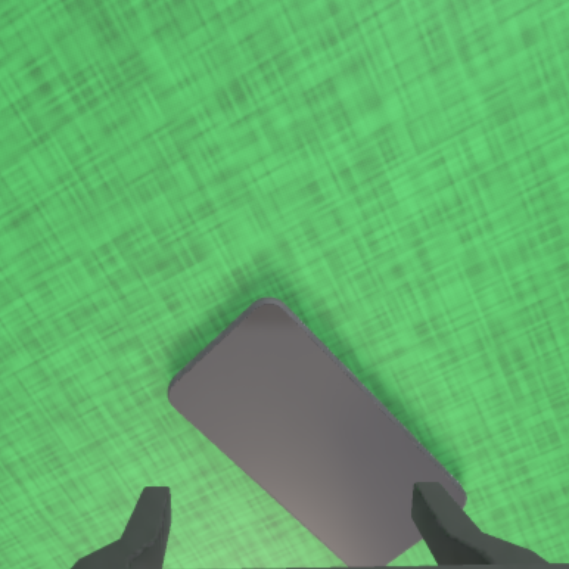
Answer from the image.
left or right for the phone right
gripper to point (x=437, y=389): go left or go right? right
What's the depth of the phone in this frame? In millimeters, please. Roughly is fine. Number only. 243
How far ahead of the fingertips is point (x=274, y=379), measured along the gripper's pointing direction? In millimeters, please. Roughly is fine. Number only. 94
